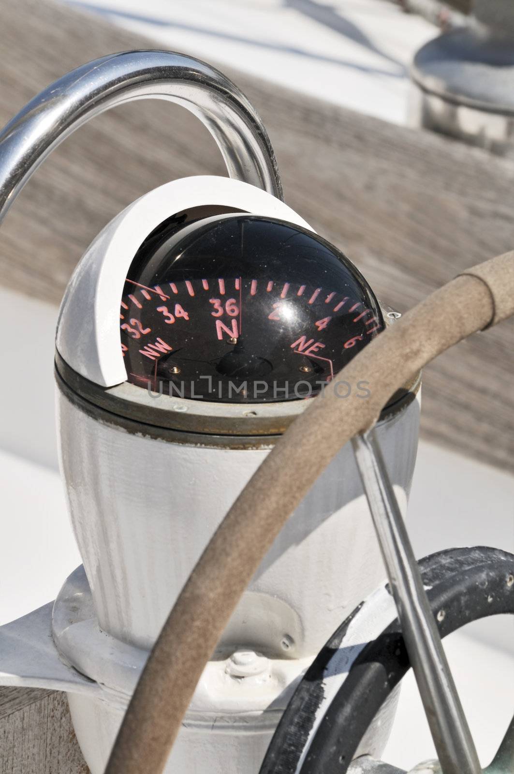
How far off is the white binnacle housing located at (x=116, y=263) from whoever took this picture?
773 mm
